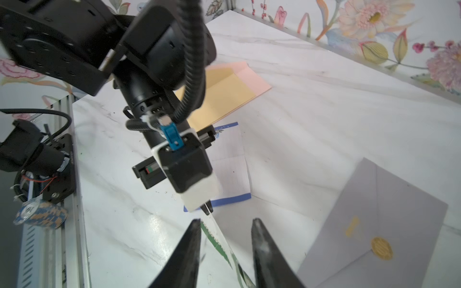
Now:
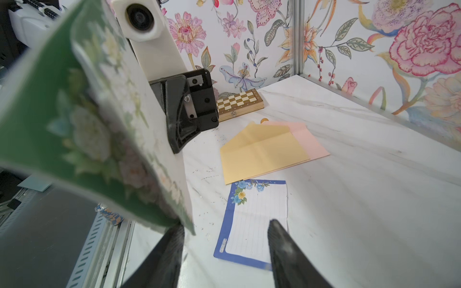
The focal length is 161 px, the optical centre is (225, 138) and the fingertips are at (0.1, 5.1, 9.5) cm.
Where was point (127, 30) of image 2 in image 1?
out of view
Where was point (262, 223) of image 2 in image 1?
[223, 164]
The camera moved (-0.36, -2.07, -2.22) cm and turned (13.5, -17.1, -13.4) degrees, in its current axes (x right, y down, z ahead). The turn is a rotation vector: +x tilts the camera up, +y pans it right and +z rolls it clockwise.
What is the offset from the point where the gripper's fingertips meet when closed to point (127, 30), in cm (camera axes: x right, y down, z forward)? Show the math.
Match in image 1: out of view, so can't triangulate
Estimated depth ≈ 13.3 cm
Right of the camera ≈ -8.1 cm
Down from the camera ≈ -8.3 cm
From the fingertips = (right, down, depth) − fingertips = (-8.1, -8.3, 13.3) − (0.1, 5.1, 9.5) = (-8.2, -13.4, 3.8) cm
Would the fingertips close on that exact spot? no
